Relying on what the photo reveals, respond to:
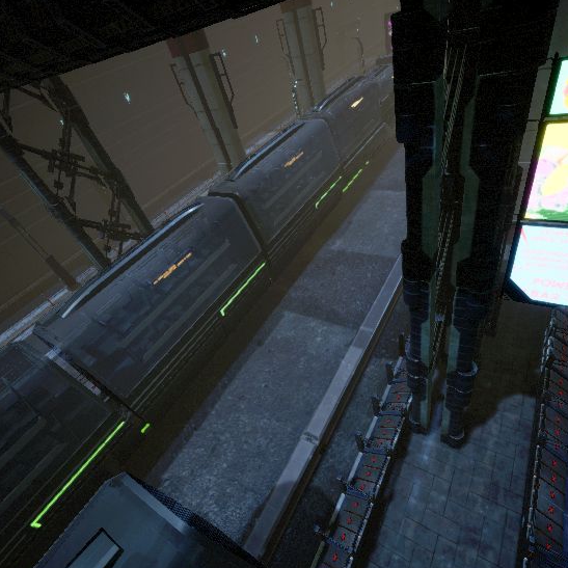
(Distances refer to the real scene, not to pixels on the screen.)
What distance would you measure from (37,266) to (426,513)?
88.7 feet

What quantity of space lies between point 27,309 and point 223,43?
29563 millimetres

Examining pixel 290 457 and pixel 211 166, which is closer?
pixel 290 457

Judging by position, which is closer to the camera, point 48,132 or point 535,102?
point 535,102

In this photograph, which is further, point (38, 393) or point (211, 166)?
point (211, 166)

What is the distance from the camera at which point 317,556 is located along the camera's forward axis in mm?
7957

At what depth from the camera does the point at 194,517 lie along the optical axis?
22.9 feet

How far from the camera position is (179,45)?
16551mm

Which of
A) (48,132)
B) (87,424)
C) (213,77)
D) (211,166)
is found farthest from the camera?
(211,166)

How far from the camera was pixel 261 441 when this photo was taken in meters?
11.7

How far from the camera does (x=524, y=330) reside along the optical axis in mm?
10888

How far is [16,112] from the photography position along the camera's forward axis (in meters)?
21.6

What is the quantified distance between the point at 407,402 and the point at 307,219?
11.2 meters

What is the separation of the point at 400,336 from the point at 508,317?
4239 millimetres

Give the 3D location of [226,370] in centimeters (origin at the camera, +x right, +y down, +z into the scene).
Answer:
(-248, 382, 1462)

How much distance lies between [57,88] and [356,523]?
53.2ft

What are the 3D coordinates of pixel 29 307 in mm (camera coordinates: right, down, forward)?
(-15741, 1525, 21271)

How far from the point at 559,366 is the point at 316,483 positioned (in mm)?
7974

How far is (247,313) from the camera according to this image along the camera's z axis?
50.7ft

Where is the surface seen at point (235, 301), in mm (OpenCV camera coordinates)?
(-2051, 777, 14282)

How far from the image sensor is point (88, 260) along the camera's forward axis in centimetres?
2413

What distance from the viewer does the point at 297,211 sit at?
1688 centimetres

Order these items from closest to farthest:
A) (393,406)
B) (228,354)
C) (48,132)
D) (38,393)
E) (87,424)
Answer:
(393,406), (38,393), (87,424), (228,354), (48,132)
